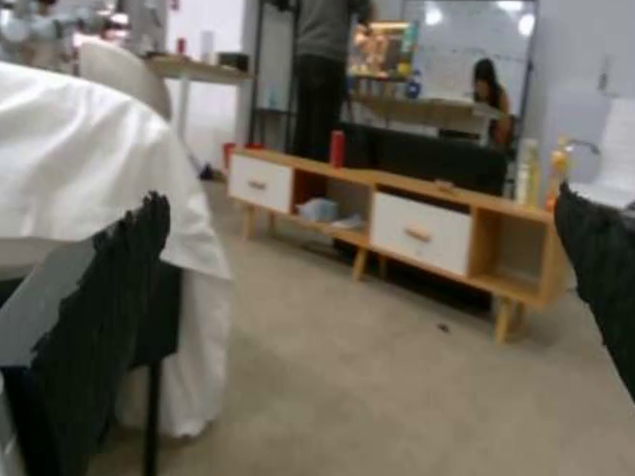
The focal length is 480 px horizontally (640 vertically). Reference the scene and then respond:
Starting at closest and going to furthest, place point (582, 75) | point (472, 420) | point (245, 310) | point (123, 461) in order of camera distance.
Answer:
1. point (123, 461)
2. point (472, 420)
3. point (245, 310)
4. point (582, 75)

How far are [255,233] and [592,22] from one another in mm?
3326

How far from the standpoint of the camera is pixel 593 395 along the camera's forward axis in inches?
58.03

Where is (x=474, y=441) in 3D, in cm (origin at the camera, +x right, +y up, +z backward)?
(38.3, -37.2, -115.5)

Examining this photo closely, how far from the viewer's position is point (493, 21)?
4.370 m

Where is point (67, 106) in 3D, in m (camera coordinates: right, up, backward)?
(-0.368, 0.147, -0.691)

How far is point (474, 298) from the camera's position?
85.59 inches

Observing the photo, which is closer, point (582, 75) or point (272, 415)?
point (272, 415)

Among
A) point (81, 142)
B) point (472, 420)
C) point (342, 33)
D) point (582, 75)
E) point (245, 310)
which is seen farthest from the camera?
point (582, 75)

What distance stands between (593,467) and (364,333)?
29.46 inches

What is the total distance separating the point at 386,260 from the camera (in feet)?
7.760

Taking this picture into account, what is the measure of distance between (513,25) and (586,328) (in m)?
2.938

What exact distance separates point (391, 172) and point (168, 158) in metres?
1.555

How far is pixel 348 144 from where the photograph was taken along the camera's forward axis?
237.1cm

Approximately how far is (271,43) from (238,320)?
3131 millimetres

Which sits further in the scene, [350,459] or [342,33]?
[342,33]

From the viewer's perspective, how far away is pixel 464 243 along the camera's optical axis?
5.842ft

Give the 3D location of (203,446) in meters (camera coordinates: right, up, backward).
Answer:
(-0.238, -0.327, -1.002)

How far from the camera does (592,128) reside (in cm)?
401.5

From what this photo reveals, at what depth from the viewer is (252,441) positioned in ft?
3.402

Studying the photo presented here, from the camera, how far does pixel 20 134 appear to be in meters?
0.633

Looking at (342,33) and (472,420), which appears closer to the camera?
(472,420)

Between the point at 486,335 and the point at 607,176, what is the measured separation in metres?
1.813
